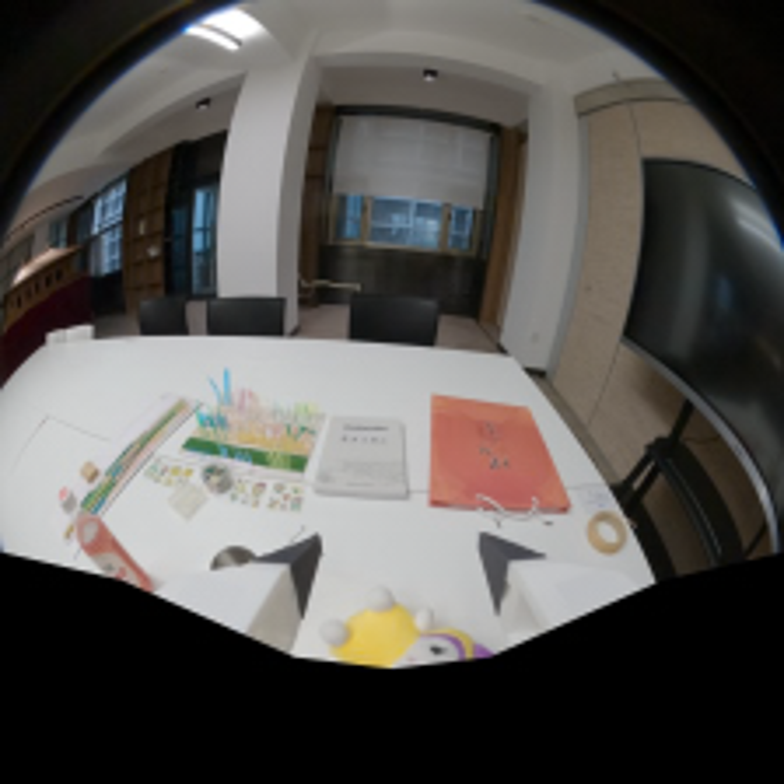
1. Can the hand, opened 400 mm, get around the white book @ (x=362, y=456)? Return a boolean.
true
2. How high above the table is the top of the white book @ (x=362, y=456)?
18 mm
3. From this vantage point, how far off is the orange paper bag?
657 mm
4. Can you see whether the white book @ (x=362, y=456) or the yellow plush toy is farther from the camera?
the white book
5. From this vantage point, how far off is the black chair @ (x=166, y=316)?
1584 mm
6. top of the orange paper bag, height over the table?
20 mm
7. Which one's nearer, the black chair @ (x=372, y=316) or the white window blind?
the black chair
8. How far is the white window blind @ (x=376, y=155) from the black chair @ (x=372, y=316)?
3640 mm
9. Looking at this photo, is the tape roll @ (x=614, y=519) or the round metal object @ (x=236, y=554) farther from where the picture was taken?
the tape roll
